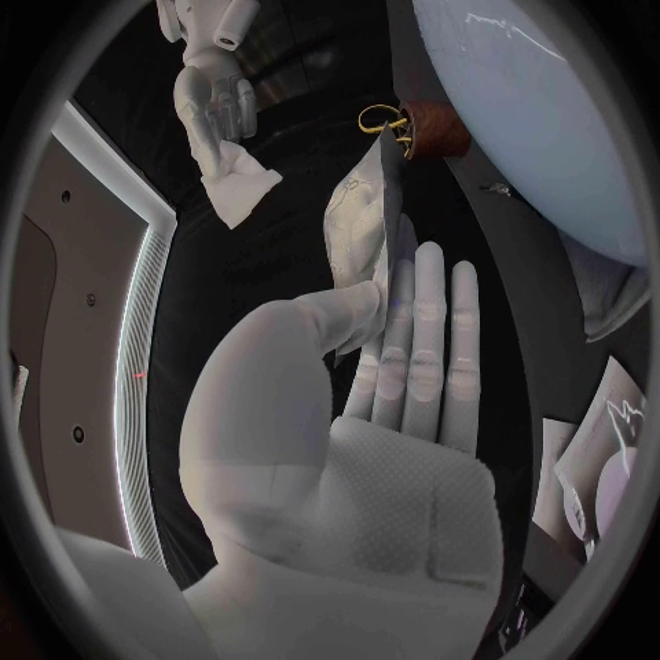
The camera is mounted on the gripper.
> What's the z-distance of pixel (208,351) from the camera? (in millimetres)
704 mm
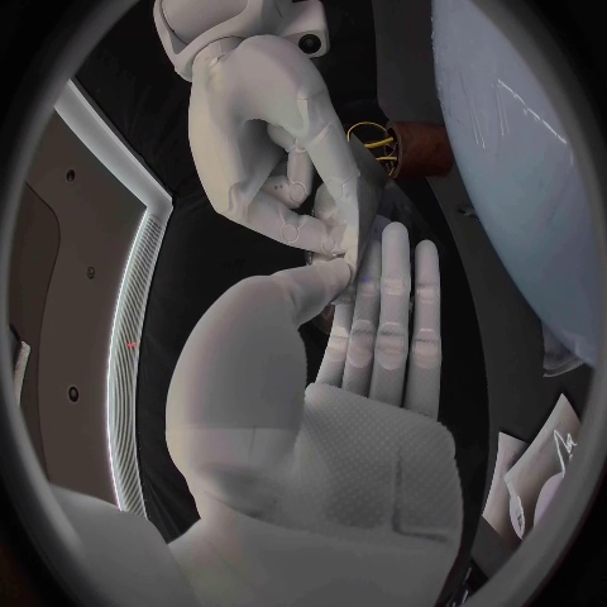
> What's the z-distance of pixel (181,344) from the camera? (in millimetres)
737 mm
